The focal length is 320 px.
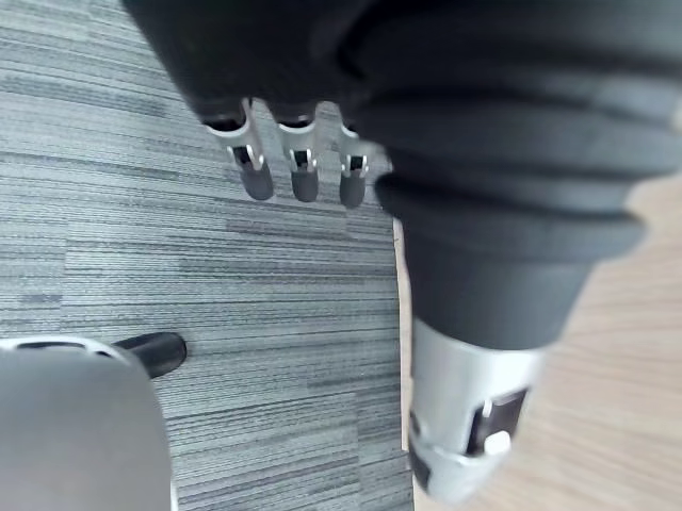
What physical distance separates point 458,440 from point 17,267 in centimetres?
62.8

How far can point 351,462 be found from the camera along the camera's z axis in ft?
1.998

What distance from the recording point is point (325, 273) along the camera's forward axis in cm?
65.1

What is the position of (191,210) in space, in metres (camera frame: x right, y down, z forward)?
(-0.280, -0.095, 0.570)

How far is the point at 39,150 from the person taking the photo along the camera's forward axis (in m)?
0.493

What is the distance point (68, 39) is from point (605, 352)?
0.904m

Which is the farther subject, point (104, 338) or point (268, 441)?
point (268, 441)

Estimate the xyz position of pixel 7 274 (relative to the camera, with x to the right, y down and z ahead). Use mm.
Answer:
(-482, 15, 450)

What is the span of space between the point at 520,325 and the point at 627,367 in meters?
0.371

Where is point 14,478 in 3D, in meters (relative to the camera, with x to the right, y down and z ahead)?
(-0.101, 0.065, 0.094)

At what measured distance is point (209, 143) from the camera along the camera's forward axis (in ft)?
1.979

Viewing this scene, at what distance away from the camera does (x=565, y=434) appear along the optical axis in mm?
369

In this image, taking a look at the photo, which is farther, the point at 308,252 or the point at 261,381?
the point at 308,252

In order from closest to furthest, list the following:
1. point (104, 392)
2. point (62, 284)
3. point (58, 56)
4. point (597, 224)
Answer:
point (597, 224)
point (104, 392)
point (62, 284)
point (58, 56)

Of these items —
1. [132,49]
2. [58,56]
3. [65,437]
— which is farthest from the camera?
[132,49]

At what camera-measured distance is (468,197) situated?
0.045 meters

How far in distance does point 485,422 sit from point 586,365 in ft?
1.207

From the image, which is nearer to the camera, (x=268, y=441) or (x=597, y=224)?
(x=597, y=224)

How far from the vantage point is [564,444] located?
1.215ft

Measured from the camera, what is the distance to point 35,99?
1.646 feet

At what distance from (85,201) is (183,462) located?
43.6 cm

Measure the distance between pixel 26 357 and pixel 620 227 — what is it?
0.603 ft

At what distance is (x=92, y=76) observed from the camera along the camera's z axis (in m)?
0.544
